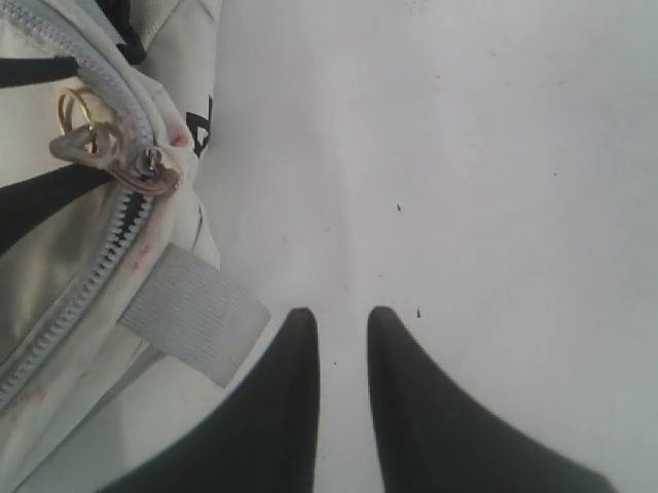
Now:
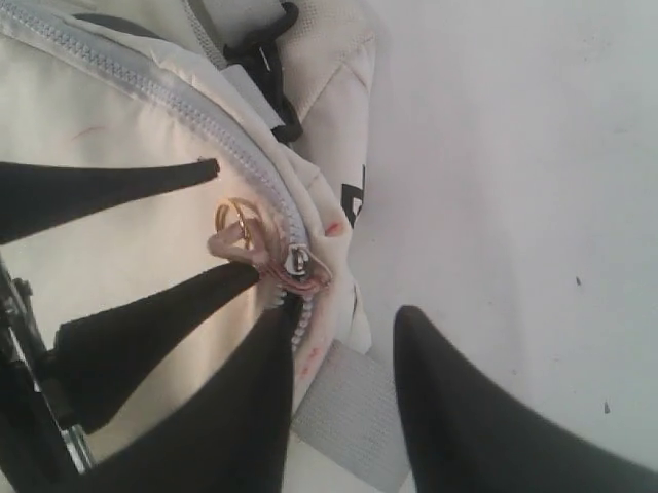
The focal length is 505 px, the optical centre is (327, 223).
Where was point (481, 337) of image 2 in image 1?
[319, 259]
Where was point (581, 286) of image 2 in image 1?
[401, 212]
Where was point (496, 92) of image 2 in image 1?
[334, 36]
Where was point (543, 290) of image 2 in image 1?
[370, 215]
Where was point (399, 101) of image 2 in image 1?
[247, 37]
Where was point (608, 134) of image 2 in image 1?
[424, 79]
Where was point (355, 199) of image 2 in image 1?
[200, 128]
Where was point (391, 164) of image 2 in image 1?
[239, 100]
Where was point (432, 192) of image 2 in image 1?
[277, 127]
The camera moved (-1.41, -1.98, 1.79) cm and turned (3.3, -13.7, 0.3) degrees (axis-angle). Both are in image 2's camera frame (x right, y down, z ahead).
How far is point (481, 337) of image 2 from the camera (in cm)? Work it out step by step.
Same point in image 1: (319, 259)
Lens distortion: small
Corrected for the turn = (319, 259) rotated by (-3.3, 13.7, -0.3) degrees = (442, 290)
Shift in y = 290 - 337 = -47 px
Pixels from centre = 290 - 223 = 67 px
Depth = (focal length × move down - pixels from centre × move ahead) / shift = (505 × (-1.98) - 67 × 1.79) / (-47) = (-999.9 - 119.93) / (-47) = -1119.83 / (-47) = 23.8 cm
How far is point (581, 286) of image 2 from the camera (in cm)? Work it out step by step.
Same point in image 1: (401, 212)
Lens distortion: small
Corrected for the turn = (401, 212) rotated by (-3.3, 13.7, -0.3) degrees = (532, 241)
Shift in x = 532 - 581 = -49 px
Pixels from centre = 532 - 327 = 205 px
Depth = (focal length × move right - pixels from centre × move ahead) / shift = (505 × (-1.41) - 205 × 1.79) / (-49) = (-712.05 - 366.95) / (-49) = -1079 / (-49) = 22.0 cm
